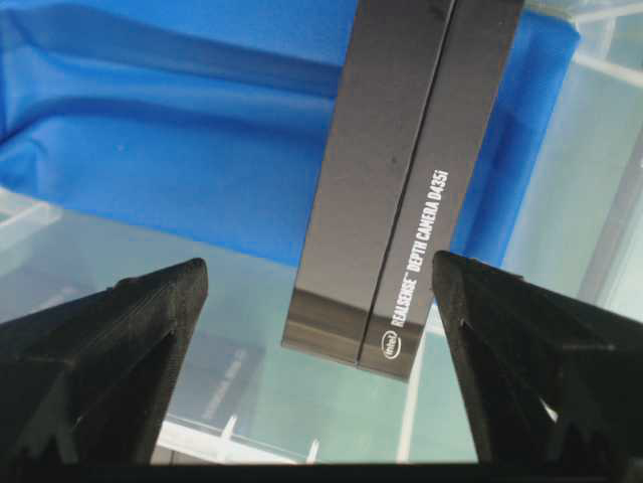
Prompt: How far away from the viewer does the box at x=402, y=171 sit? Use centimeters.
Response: About 23 cm from the camera.

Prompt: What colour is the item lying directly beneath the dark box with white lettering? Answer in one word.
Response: Blue

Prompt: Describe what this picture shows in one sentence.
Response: A dark box labelled Intel RealSense Depth Camera D435i rests on a blue item over a translucent surface, with two black gripper fingers open on either side of its lower end.

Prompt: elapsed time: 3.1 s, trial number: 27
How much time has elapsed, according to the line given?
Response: The elapsed time is 3.1 s.

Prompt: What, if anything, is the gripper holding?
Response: Nothing

